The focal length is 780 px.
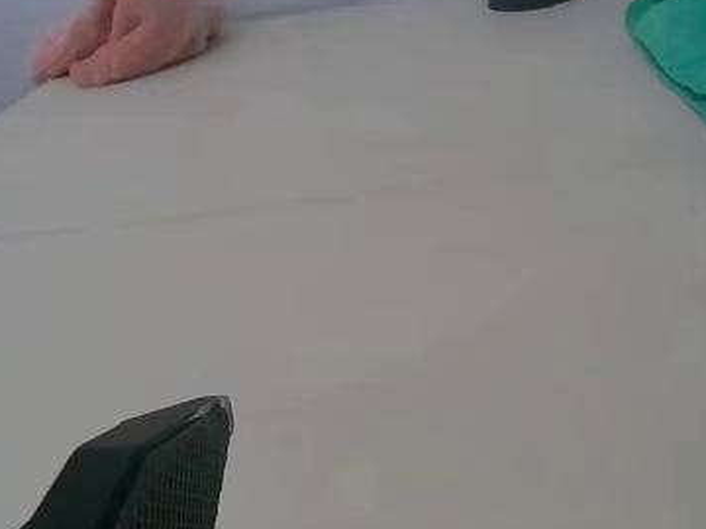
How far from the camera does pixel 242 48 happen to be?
1.995 ft

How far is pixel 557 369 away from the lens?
19.9 centimetres

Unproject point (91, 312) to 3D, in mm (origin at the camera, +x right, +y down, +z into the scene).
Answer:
(-95, 18, 291)

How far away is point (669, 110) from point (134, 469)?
0.328 m

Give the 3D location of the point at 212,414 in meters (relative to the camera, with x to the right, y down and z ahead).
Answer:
(-0.017, 0.018, 0.095)

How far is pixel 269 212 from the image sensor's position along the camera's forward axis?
338 millimetres

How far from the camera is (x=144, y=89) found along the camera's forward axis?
566 millimetres

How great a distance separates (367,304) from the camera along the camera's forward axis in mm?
251

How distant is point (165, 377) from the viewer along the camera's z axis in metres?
0.239

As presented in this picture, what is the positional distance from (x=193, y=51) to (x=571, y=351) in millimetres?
477

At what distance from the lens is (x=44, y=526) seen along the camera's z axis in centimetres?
6.7

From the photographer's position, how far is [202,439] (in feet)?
0.302

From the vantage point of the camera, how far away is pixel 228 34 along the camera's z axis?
0.652 meters

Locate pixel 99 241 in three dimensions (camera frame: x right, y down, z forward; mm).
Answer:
(-110, -9, 350)
